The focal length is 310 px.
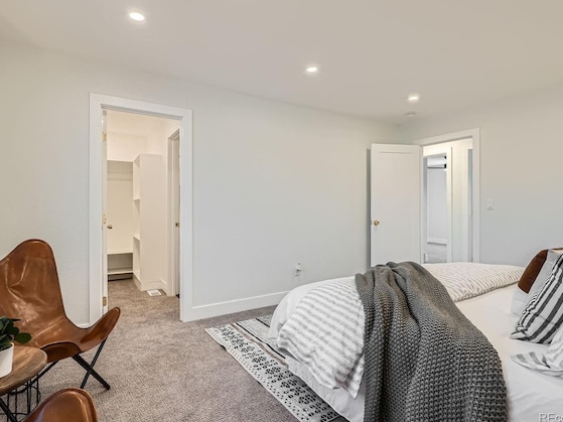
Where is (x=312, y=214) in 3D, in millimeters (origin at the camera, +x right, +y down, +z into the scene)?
(412, 40, 4141)

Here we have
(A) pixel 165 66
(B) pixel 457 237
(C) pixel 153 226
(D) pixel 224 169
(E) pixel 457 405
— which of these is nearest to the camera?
(E) pixel 457 405

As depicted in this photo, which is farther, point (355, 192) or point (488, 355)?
point (355, 192)

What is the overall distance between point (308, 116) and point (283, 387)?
3169mm

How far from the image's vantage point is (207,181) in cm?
337

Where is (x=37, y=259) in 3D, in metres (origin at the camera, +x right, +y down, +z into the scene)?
(-1.71, 0.34, 2.20)

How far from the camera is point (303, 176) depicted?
13.3 feet

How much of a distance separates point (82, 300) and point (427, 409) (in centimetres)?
284

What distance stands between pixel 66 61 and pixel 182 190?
1470 mm

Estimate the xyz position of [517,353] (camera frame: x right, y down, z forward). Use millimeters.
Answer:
(921, 555, 1229)

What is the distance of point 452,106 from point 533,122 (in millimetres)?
886

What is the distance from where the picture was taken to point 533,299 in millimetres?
1466

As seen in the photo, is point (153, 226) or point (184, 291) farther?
point (153, 226)

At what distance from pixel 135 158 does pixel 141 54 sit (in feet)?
9.80

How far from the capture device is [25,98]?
2583 millimetres

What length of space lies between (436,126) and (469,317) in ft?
11.6

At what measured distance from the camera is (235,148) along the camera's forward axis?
3537 mm

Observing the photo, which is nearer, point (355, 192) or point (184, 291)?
point (184, 291)

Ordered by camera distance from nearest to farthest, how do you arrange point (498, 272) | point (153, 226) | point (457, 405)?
point (457, 405), point (498, 272), point (153, 226)

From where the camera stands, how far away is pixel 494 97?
370cm

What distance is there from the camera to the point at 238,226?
3.57 metres

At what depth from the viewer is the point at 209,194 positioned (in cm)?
338

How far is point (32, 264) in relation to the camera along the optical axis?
7.14 ft
